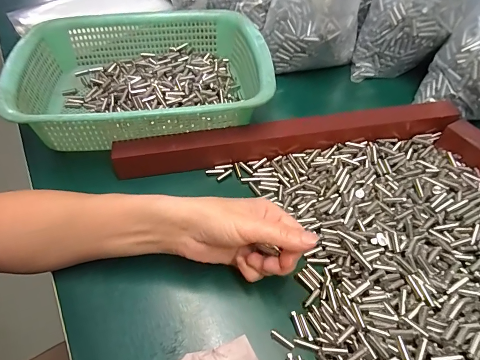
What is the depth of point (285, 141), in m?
0.38
